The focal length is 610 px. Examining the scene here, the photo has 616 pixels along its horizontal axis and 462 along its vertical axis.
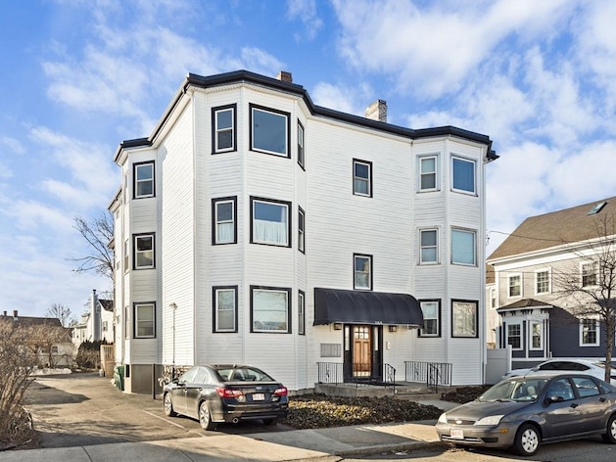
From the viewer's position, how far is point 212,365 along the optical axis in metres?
14.1

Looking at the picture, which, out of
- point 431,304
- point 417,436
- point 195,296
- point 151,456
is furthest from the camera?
point 431,304

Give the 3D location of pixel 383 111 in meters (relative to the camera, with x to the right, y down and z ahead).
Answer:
(3.06, -4.87, 24.62)

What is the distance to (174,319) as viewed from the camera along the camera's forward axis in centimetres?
2021

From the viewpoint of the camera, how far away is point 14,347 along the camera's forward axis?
465 inches

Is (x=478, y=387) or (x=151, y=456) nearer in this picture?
(x=151, y=456)

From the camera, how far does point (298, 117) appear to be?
65.5 feet

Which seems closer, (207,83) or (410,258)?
(207,83)

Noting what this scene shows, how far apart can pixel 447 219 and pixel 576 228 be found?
1356cm

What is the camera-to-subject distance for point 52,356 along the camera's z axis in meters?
40.3

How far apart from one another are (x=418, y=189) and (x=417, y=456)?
45.7 ft

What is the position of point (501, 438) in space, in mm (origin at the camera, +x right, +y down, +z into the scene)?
(3361, 3590, 10505)

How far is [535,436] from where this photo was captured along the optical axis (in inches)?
424

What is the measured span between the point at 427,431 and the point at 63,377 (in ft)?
85.0

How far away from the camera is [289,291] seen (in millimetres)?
18825

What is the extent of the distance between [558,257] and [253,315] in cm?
2081

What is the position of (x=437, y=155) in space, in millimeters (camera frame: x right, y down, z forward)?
(4978, -2924, 23352)

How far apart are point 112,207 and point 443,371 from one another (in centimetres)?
1881

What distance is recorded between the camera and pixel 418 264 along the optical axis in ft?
76.1

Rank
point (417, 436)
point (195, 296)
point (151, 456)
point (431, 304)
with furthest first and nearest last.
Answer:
point (431, 304) → point (195, 296) → point (417, 436) → point (151, 456)

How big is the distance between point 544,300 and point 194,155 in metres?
22.4

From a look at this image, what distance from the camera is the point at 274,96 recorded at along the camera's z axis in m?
19.2
